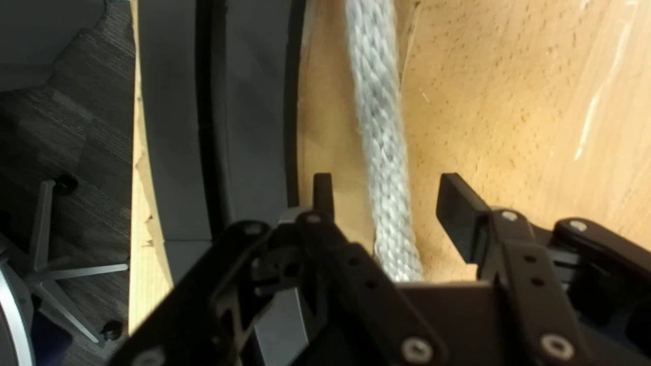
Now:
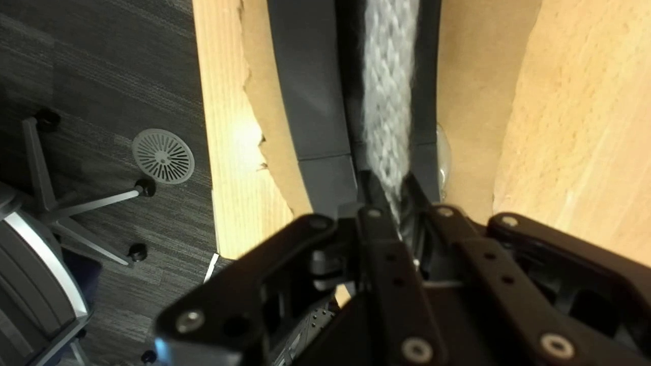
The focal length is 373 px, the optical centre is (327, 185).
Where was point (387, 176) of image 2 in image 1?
hidden
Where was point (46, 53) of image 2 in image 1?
[83, 127]
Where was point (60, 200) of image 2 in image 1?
[52, 262]
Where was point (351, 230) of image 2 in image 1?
on the gripper
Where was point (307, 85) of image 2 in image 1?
[173, 169]
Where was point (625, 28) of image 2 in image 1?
[512, 164]
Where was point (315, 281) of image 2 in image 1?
on the gripper
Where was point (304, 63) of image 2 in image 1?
[171, 149]
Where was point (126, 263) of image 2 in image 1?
[96, 341]
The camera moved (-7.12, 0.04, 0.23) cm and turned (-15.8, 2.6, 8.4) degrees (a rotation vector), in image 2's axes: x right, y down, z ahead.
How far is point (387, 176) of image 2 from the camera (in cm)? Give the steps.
In image 1: hidden, so can't triangulate
Depth ≈ 15.3 cm
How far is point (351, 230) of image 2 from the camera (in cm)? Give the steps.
In image 1: it moves with the camera, so can't triangulate
Depth ≈ 12.6 cm
